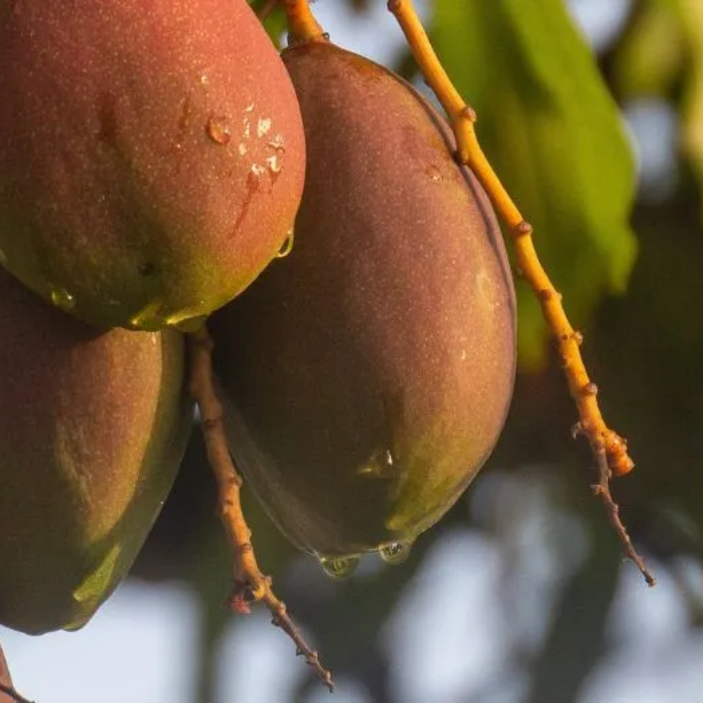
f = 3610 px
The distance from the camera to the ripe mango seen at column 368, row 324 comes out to 78 centimetres.
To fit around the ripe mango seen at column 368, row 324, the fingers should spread 7 centimetres.
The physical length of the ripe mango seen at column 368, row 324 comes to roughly 11 centimetres.
